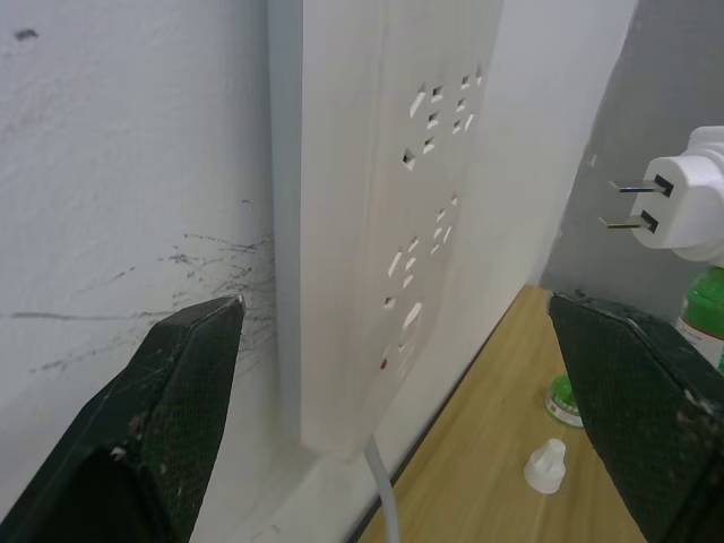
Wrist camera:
**Question:** how much further is the small white cap at (544, 467) than pixel (51, 108) from the cam
(in cm) Return JSON.
**Answer:** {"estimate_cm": 25.3}

**Question:** From where this photo was taken, how far away is pixel (352, 23) (cm)? Return JSON.
**Answer:** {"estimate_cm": 8.9}

**Question:** is the camera less than 20 cm away from pixel (192, 82)
Return JSON.
**Answer:** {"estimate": true}

**Question:** What is the distance between the camera and pixel (345, 429) (cm)? Return JSON.
**Answer:** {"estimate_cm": 14.8}

**Question:** What's the distance to pixel (180, 303) from the camera position (cm)? Return JSON.
**Answer:** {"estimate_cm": 10.2}

